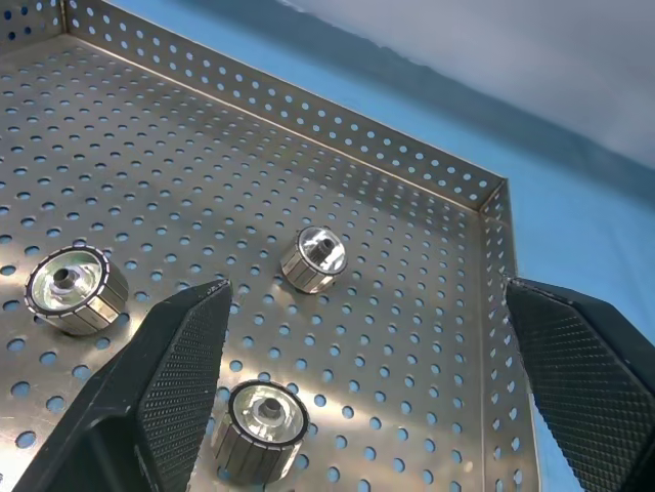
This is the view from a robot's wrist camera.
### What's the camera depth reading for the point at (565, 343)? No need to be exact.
8 cm.

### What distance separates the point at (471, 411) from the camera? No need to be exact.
23 cm.

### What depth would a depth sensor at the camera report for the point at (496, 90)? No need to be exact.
59 cm.

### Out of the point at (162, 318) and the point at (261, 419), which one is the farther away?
The point at (261, 419).

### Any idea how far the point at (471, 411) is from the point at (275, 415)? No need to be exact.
12 cm.

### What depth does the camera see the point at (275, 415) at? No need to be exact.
17 cm.

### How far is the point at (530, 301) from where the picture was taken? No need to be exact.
9 cm.

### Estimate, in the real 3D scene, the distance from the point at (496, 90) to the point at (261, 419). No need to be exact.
59 cm.

